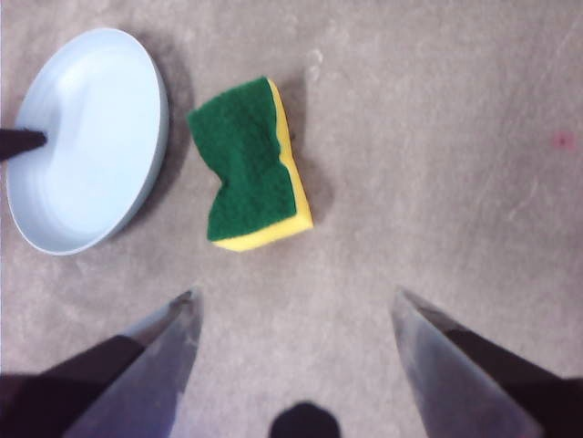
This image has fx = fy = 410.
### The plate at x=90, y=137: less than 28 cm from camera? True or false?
false

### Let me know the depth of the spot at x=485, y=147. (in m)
around 0.23 m

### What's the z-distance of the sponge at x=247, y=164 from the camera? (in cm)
around 26 cm

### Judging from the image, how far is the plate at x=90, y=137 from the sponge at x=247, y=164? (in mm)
around 206 mm

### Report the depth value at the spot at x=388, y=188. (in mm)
around 254 mm

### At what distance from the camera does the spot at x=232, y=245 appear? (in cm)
around 27 cm

